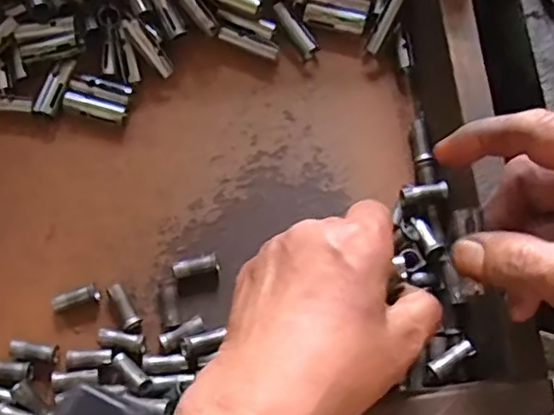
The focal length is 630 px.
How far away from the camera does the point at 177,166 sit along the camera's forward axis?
0.364 m

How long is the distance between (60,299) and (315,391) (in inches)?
6.43

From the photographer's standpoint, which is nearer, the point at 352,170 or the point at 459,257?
the point at 459,257

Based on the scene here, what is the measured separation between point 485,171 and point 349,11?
13.6cm

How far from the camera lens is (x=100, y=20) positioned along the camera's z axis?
1.187 feet

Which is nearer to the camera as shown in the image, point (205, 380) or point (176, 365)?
point (205, 380)

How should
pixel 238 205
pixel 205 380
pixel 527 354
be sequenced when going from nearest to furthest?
pixel 205 380
pixel 527 354
pixel 238 205

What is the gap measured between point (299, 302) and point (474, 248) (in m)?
0.076

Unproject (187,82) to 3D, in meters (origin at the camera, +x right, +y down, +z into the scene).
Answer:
(-0.055, -0.076, 0.379)

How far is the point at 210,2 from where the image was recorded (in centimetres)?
37.6

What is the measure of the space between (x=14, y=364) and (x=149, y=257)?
0.298 feet

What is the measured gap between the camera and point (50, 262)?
0.353 metres

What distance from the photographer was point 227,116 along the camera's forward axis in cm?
37.4

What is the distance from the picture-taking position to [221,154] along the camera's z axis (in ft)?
1.207

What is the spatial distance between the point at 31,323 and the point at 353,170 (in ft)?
0.660

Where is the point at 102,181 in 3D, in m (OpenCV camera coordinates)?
(-0.102, -0.015, 0.363)

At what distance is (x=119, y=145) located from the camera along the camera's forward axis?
36.6 cm

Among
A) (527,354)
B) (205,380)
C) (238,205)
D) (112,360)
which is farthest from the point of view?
(238,205)

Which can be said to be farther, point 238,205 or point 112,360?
point 238,205

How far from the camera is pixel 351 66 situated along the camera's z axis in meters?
0.384

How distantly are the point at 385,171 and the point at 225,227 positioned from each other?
98 mm

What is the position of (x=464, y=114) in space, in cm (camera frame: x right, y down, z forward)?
(9.4, -4.6, 32.1)

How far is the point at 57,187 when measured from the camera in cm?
36.1
